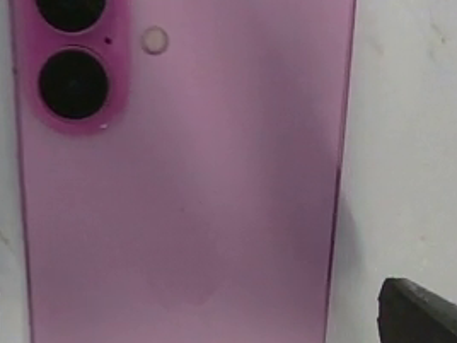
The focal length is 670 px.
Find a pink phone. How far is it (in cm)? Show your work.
Pixel: (181, 55)
Endpoints: (24, 222), (333, 222)
Size in pixels = 333 - 24 = 309 px
Physical size: about 7.4 cm
Depth = focal length * physical size / size in pixels = 670 * 7.4 / 309 = 16.0 cm
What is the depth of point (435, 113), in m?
0.155
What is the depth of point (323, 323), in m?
0.169
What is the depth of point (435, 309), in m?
0.120
